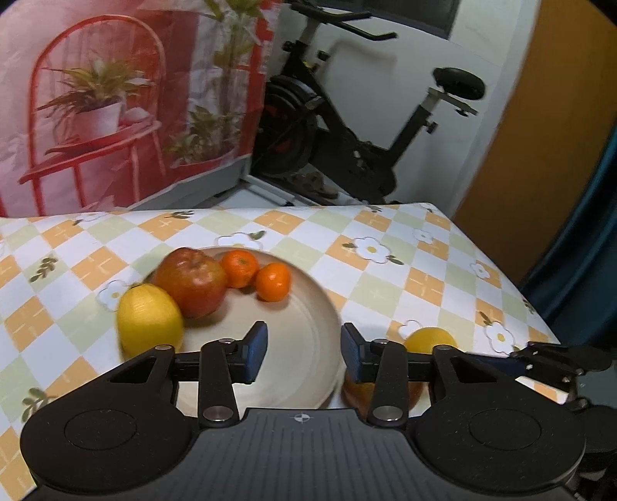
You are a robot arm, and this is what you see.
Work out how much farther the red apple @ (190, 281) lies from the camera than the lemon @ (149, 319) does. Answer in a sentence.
Relative to the camera, the red apple @ (190, 281) is deeper than the lemon @ (149, 319) by 4.1 centimetres.
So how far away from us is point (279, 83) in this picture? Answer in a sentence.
As far as I can tell, point (279, 83) is 109.5 centimetres from the camera.
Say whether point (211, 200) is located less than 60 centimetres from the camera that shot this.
no
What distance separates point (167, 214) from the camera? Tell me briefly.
The depth of point (167, 214) is 37.6 centimetres.
